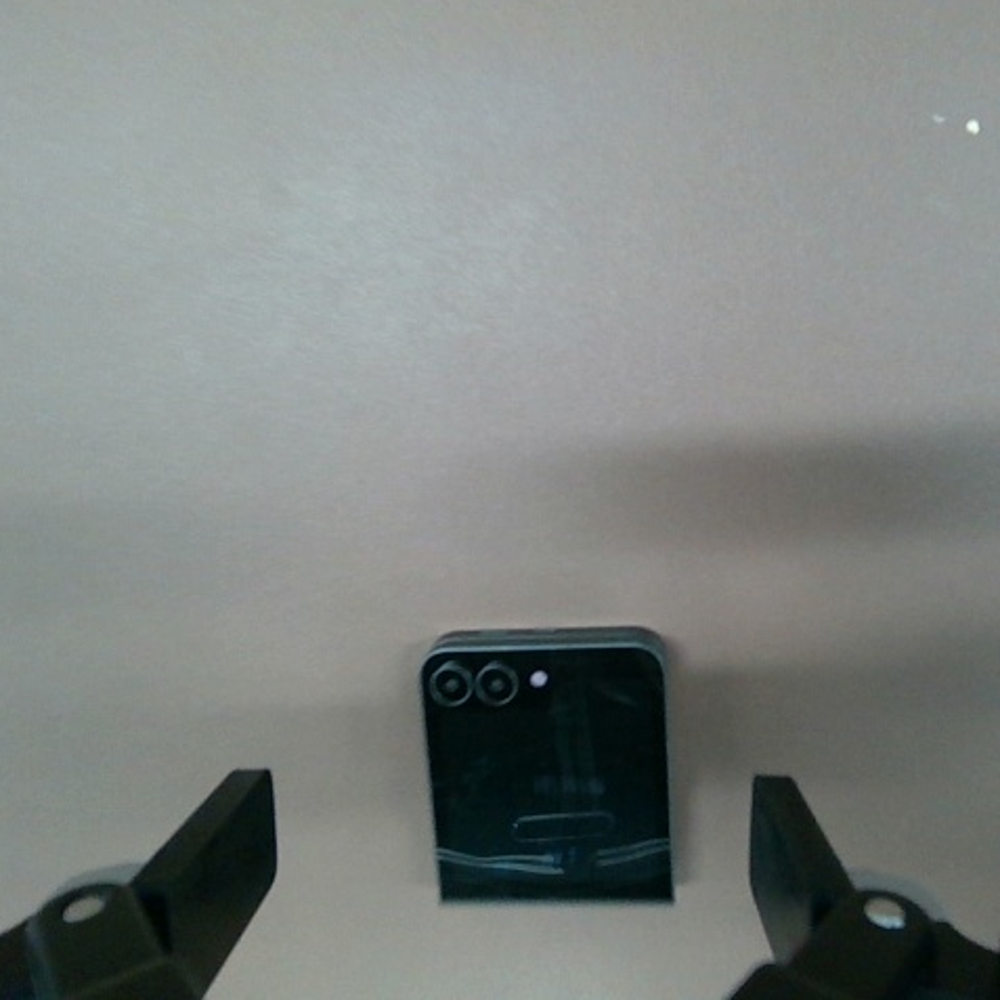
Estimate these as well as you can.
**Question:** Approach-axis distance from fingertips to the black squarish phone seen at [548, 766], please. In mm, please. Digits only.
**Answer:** 67

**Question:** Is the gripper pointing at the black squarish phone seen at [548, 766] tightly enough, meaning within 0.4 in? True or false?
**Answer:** false

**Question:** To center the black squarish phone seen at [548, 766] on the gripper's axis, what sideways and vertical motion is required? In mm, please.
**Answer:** right 4; down 25

